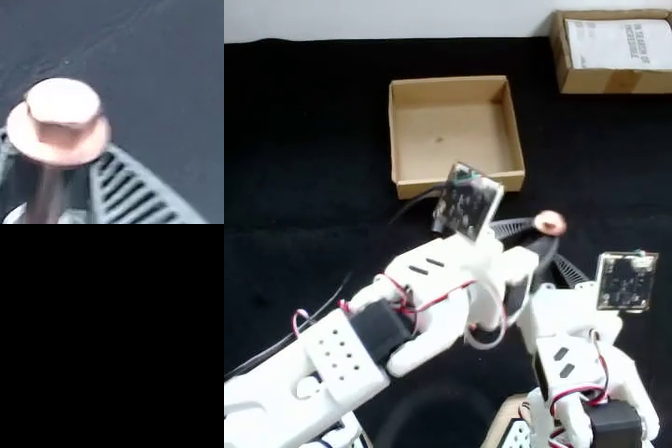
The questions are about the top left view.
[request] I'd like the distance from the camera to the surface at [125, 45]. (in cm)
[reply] From the viewpoint of this photo, the surface at [125, 45] is 41.2 cm away.
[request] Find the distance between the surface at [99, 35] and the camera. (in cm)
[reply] The surface at [99, 35] is at a depth of 40.7 cm.
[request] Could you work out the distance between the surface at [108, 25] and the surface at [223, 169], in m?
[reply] The Euclidean distance from the surface at [108, 25] to the surface at [223, 169] measures 0.142 m.
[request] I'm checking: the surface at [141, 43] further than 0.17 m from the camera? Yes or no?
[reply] Yes.
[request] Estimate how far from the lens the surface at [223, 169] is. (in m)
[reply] Seen from the camera, the surface at [223, 169] lies at a depth of 0.380 m.
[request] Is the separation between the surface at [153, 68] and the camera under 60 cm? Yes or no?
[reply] Yes.
